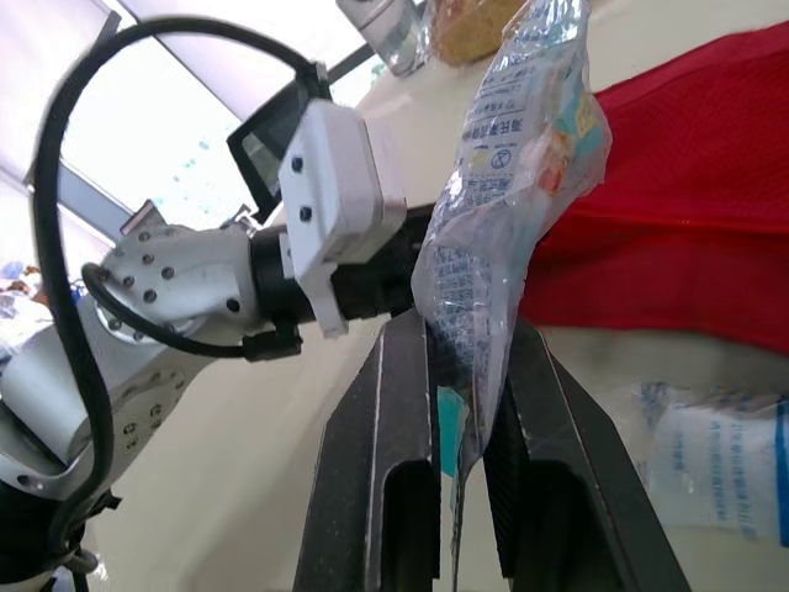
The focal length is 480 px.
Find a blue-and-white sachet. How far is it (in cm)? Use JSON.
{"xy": [714, 461], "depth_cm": 14.7}
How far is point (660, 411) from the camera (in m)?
0.168
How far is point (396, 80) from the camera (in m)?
0.747
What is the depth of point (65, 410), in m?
0.197
